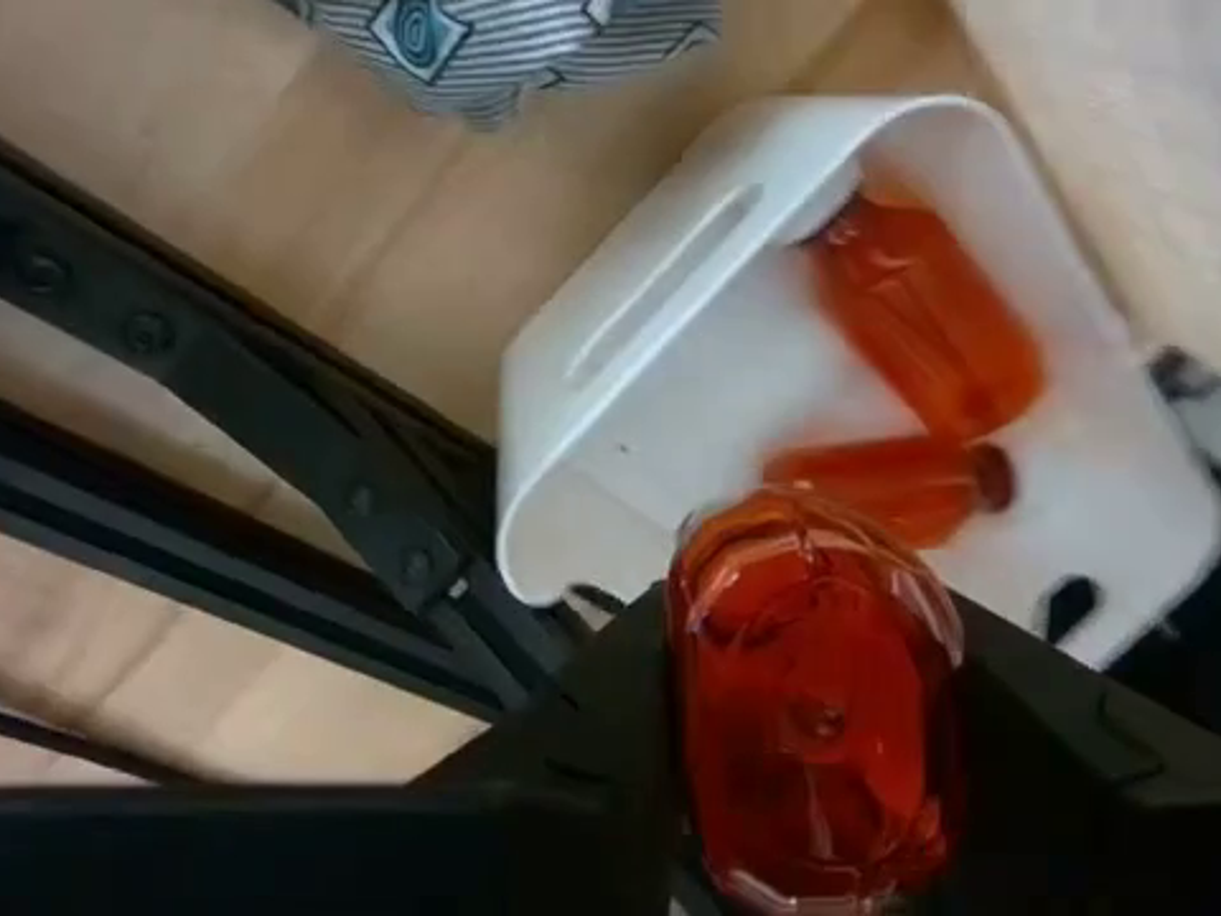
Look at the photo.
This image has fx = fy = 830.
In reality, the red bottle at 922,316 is 4.2 centimeters wide.
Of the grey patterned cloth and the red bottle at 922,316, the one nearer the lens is the grey patterned cloth.
